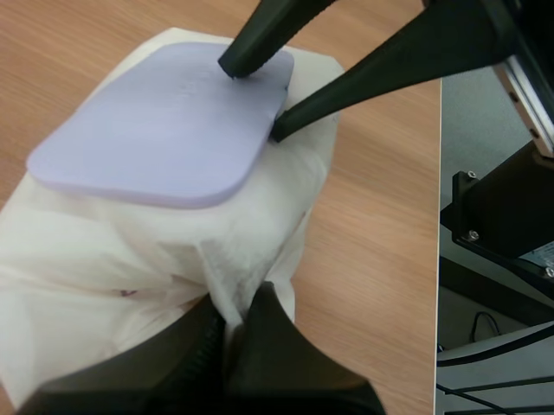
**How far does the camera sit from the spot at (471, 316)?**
1.233 metres.

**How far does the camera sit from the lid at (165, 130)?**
0.102 metres.

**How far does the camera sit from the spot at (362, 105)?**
0.315 metres.

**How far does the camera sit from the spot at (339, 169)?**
0.258 metres.

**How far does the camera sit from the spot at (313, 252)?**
0.210 metres.

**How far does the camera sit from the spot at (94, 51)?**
0.245 metres.

